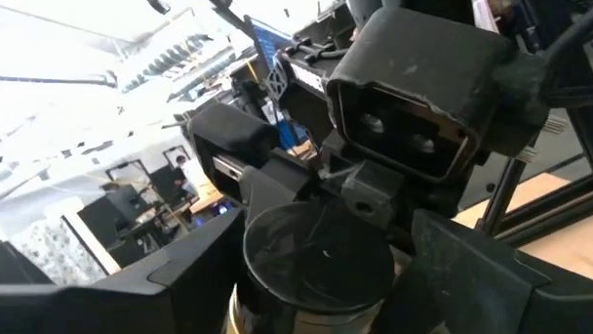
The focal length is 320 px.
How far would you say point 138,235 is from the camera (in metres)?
3.841

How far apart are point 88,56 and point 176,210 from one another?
2.347 m

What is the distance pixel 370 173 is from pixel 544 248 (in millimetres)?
489

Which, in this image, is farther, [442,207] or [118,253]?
[118,253]

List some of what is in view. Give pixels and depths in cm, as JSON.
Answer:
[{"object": "black-lid jar", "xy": [316, 255], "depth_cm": 8.3}]

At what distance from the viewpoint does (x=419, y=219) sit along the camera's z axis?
0.104 m

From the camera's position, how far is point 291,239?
0.086m

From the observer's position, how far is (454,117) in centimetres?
8.9

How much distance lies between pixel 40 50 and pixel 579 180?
496.1 cm

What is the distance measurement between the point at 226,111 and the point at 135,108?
4.961m

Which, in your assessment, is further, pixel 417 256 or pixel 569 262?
pixel 569 262

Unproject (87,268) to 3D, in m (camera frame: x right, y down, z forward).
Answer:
(-2.839, 1.371, 4.303)

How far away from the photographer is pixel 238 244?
0.300ft

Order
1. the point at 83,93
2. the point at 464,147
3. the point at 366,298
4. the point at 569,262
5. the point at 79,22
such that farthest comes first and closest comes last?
the point at 83,93 → the point at 79,22 → the point at 569,262 → the point at 464,147 → the point at 366,298

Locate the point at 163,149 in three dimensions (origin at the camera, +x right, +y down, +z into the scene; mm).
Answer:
(-1881, -241, 4507)

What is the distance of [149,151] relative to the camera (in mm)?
4484

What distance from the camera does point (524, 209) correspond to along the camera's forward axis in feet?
1.687

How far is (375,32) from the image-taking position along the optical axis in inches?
4.05
